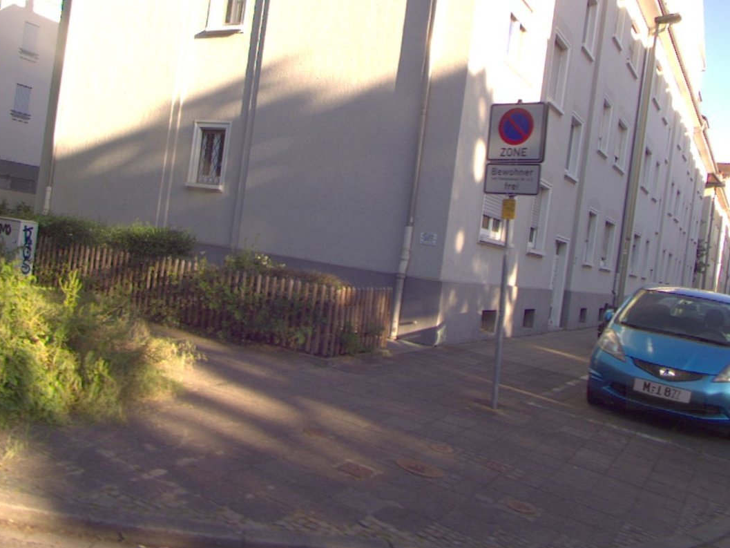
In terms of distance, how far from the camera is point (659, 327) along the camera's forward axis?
31.2ft

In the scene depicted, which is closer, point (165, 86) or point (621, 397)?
point (621, 397)

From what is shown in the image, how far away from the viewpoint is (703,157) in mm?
44149

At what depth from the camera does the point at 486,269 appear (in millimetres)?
12493

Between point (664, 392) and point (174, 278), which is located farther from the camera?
point (174, 278)

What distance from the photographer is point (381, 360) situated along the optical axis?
8918 mm

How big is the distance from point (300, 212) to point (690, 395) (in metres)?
7.05

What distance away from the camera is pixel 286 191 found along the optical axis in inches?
486

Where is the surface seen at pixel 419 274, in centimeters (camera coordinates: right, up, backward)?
(87, 1, -1100)

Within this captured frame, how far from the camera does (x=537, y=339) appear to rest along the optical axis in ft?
48.3

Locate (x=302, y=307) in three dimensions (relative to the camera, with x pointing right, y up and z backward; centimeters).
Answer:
(-76, -38, -822)

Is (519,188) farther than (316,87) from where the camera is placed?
No

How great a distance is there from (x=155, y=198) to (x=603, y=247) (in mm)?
13708

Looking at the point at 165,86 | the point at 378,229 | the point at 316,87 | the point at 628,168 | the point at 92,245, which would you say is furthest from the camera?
the point at 628,168

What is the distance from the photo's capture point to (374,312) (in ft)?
29.6

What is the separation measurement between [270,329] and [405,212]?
12.2 feet

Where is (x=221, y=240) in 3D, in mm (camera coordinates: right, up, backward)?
(-2814, 629, -13175)

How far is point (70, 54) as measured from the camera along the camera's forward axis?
1558cm

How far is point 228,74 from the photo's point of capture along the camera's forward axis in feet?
43.6

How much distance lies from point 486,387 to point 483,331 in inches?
196

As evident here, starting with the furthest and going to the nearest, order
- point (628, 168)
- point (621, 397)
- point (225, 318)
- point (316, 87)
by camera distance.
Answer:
point (628, 168), point (316, 87), point (225, 318), point (621, 397)

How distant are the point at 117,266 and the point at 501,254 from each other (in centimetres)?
708

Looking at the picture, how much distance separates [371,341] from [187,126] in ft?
23.4
